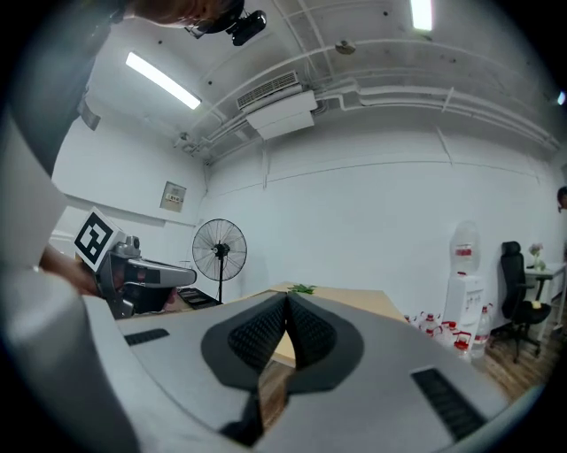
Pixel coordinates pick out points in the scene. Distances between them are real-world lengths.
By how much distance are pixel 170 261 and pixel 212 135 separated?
263.6 centimetres

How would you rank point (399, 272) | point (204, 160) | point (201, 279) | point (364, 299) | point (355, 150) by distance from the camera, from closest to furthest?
point (364, 299), point (399, 272), point (355, 150), point (201, 279), point (204, 160)

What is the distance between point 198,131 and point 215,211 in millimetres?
1679

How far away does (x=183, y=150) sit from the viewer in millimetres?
2285

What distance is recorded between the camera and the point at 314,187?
1.64m

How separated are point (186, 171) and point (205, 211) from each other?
39.80 inches

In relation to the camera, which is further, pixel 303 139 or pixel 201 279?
pixel 201 279

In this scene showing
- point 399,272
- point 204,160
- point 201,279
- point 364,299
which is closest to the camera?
point 364,299

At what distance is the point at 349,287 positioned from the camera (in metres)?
1.26

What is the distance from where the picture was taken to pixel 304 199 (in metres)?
1.68

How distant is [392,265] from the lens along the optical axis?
1092 mm

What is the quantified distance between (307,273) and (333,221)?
0.67 m

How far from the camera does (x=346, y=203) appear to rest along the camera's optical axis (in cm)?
142.2

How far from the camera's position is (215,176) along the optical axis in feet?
9.14

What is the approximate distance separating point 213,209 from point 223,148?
1367 millimetres

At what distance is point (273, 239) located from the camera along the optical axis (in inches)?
70.90

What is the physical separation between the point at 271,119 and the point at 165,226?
272.7cm

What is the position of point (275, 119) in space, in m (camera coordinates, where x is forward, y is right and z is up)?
(1.554, -0.135, 1.503)

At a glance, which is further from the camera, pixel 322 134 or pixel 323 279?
pixel 322 134

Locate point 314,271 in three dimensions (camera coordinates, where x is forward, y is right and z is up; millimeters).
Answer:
(1473, 336, -510)

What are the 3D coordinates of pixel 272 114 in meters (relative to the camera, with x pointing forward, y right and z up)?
(1.487, -0.168, 1.523)

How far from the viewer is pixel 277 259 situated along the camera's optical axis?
1719 millimetres
